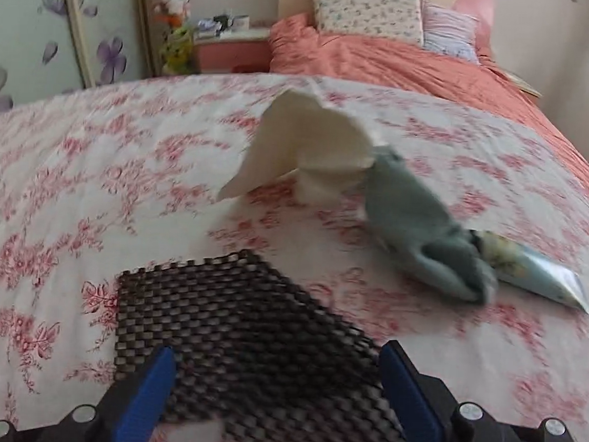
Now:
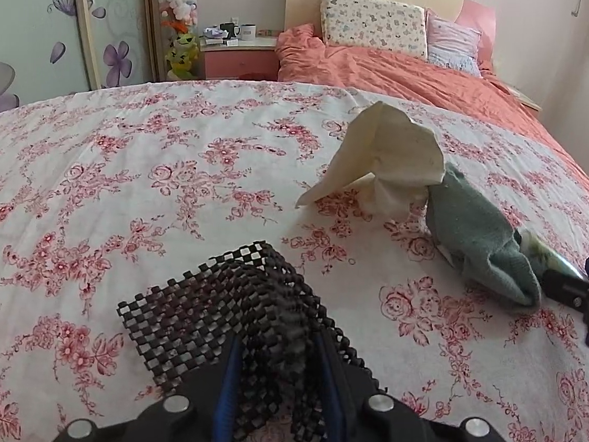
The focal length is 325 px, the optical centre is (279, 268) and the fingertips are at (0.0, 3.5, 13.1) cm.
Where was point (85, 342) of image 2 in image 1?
[30, 329]
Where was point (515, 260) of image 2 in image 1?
[457, 250]
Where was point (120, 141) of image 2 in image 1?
[83, 144]
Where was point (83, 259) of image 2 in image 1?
[38, 256]
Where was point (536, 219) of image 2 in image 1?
[506, 204]
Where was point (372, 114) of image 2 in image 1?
[284, 102]
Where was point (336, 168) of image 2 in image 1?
[255, 159]
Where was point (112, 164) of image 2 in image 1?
[73, 167]
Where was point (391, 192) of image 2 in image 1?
[317, 180]
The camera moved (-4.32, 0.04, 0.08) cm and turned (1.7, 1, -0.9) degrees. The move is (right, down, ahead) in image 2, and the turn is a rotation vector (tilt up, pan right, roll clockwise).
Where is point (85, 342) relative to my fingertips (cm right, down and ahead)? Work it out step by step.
Match in image 1: (30, 329)
Lens distortion: too large to triangulate
Depth by eye ≈ 12.6 cm
Right of the camera ≈ -8.8 cm
Down from the camera ≈ 3.4 cm
From the fingertips = (right, down, depth) - fingertips = (-8.8, 3.4, 12.6) - (0.0, 3.5, 13.1) = (-8.8, -0.1, -0.5) cm
Would the fingertips close on that exact spot? no
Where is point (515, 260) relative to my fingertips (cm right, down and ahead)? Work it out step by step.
Match in image 1: (457, 250)
Lens distortion: too large to triangulate
Depth by eye ≈ 14.2 cm
Right of the camera ≈ 12.9 cm
Down from the camera ≈ -0.4 cm
From the fingertips = (right, down, depth) - fingertips = (12.9, -0.4, 14.2) - (0.0, 3.5, 13.1) = (12.9, -3.9, 1.1) cm
Would the fingertips close on that exact spot? no
